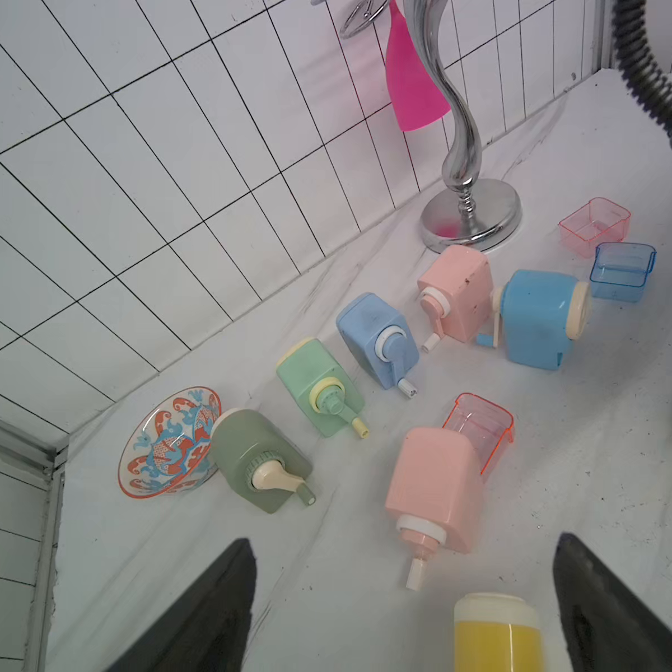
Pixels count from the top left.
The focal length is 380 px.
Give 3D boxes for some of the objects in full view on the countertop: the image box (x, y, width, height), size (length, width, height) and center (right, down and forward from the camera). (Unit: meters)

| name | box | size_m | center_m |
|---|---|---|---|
| pink soap dispenser bottle | [385, 427, 98, 163] | [0.089, 0.052, 0.078] | [0.076, 0.124, 0.268] |
| light green dispenser bottle | [209, 409, 107, 105] | [0.065, 0.065, 0.082] | [-0.060, 0.110, 0.360] |
| blue dispenser bottle | [478, 270, 112, 100] | [0.086, 0.042, 0.083] | [0.180, -0.006, 0.329] |
| light green dispenser bottle | [277, 339, 93, 99] | [0.076, 0.052, 0.078] | [-0.007, 0.058, 0.382] |
| blue dispenser bottle | [336, 293, 83, 105] | [0.072, 0.056, 0.078] | [0.050, 0.013, 0.391] |

